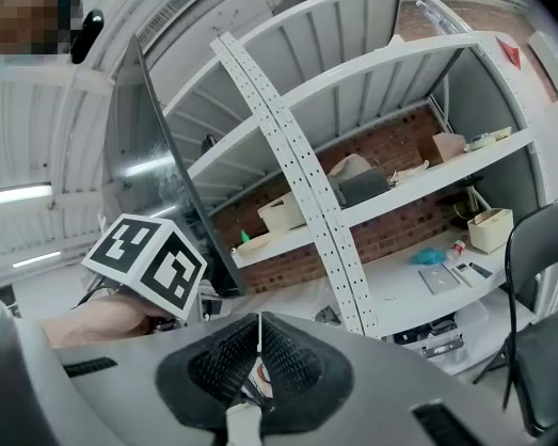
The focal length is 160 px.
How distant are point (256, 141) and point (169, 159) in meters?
0.53

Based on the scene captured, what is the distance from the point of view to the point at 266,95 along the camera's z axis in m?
0.53

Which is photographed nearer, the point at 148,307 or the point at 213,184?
the point at 148,307

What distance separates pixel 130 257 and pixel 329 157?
4.227ft

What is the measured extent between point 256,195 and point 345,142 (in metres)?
0.79

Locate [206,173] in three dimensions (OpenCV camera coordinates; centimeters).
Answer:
(-35.5, -25.3, 74.2)

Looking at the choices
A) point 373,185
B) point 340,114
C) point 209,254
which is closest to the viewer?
point 209,254

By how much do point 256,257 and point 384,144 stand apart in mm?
1172

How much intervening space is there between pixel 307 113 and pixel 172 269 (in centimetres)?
78.9

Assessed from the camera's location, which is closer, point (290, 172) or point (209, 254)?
point (209, 254)

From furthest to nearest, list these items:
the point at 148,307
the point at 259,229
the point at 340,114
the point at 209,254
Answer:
the point at 259,229 → the point at 340,114 → the point at 209,254 → the point at 148,307

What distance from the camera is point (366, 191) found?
49.4 centimetres

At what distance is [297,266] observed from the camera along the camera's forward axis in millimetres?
1297

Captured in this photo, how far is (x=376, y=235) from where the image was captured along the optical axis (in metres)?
1.12

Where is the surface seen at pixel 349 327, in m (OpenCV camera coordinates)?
(0.279, 0.389, 0.533)

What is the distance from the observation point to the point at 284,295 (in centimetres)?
117.8

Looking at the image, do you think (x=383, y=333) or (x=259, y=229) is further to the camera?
(x=259, y=229)

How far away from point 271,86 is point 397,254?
1.24 metres

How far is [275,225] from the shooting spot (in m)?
0.82

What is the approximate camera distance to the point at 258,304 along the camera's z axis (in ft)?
3.82

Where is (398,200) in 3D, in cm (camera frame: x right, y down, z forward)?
(36.8, -7.4, 44.8)

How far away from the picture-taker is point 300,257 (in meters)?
1.29

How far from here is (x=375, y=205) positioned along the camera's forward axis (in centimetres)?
47.6
